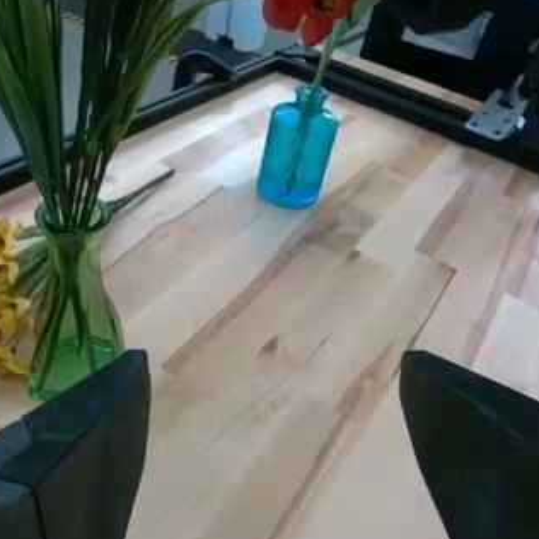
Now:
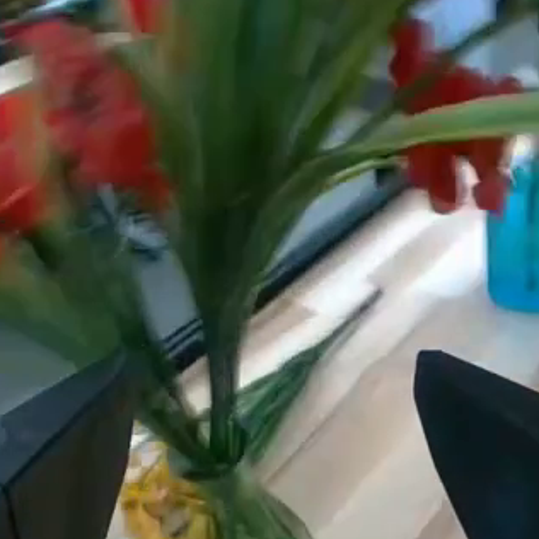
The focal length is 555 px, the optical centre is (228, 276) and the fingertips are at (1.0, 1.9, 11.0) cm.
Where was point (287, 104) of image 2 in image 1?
out of view
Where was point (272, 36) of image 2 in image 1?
out of view
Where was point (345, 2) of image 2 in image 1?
out of view
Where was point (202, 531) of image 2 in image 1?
[13, 319]
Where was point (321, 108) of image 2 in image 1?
out of view
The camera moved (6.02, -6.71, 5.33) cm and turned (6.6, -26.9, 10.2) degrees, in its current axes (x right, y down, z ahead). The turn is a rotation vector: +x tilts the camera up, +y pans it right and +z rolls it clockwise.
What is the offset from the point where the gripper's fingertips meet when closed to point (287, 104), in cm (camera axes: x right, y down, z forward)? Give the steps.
Match in image 1: out of view, so can't triangulate
Depth by eye ≈ 14.5 cm
Right of the camera = (x - centre x) · depth / focal length = (287 - 228) · 14.5 / 555 = 1.5 cm
Down from the camera = (y - centre y) · depth / focal length = (104 - 276) · 14.5 / 555 = -4.5 cm
From the fingertips = (right, down, depth) - fingertips = (1.5, -4.5, 14.5) - (1.0, 1.9, 11.0) = (0.5, -6.4, 3.5) cm
Would the fingertips close on that exact spot? no
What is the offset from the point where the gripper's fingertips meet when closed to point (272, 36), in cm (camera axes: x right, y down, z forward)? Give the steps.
Match in image 1: out of view, so can't triangulate
Depth by eye ≈ 13.8 cm
Right of the camera = (x - centre x) · depth / focal length = (272 - 228) · 13.8 / 555 = 1.1 cm
Down from the camera = (y - centre y) · depth / focal length = (36 - 276) · 13.8 / 555 = -6.0 cm
From the fingertips = (right, down, depth) - fingertips = (1.1, -6.0, 13.8) - (1.0, 1.9, 11.0) = (0.1, -7.9, 2.8) cm
Would the fingertips close on that exact spot? no
